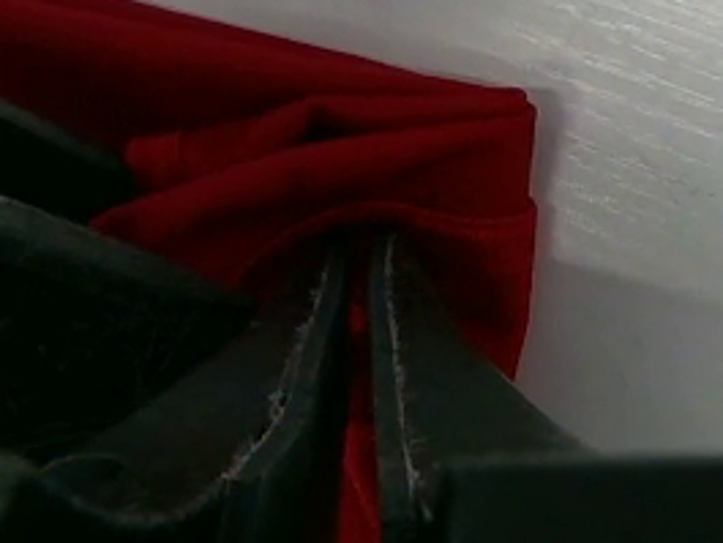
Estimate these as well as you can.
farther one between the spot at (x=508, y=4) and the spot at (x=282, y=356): The spot at (x=508, y=4).
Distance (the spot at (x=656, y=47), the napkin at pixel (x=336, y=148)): 4 cm.
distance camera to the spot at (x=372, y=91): 15 cm.
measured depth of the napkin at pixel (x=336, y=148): 14 cm.
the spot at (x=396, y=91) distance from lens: 15 cm.
